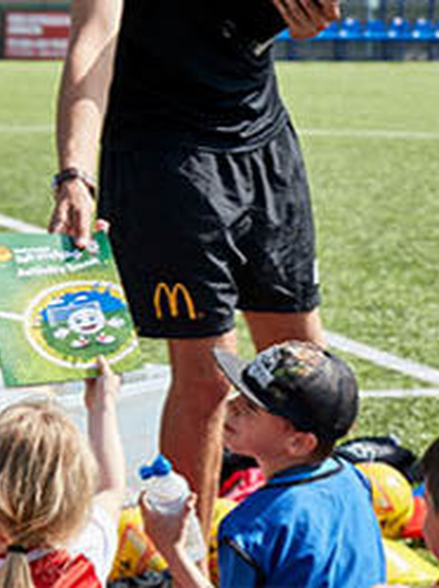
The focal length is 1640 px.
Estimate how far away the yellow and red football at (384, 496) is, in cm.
476.2
